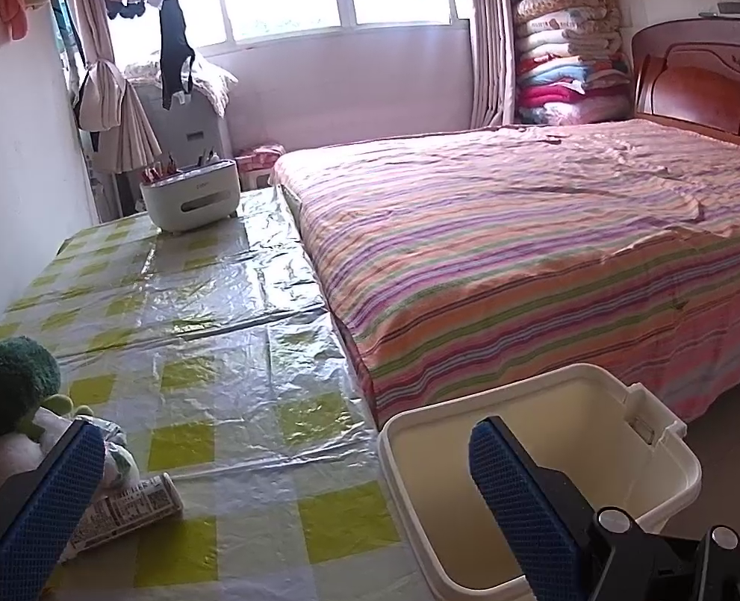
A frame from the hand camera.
Which is the far one, the bed at (582, 245) or the bin at (599, 446)?
Answer: bed
Estimate the camera's range to the spot at pixel (472, 82). Give it in metres. Digits only.
Answer: 2.9
Compute the depth of the spot at pixel (150, 118) in camera coordinates. Give it in metres. Digits only.
Answer: 1.9
Measure how far the bin at (599, 446) and the bed at (582, 245) are from each other. Give it in metres. Digits only.
Answer: 0.3
The spot at pixel (50, 424) vs the spot at pixel (257, 14), which is nearer the lens?
Answer: spot at pixel (50, 424)
How far is the spot at pixel (342, 71) from where the picture was taken (metres)? Digits only.
Answer: 2.7
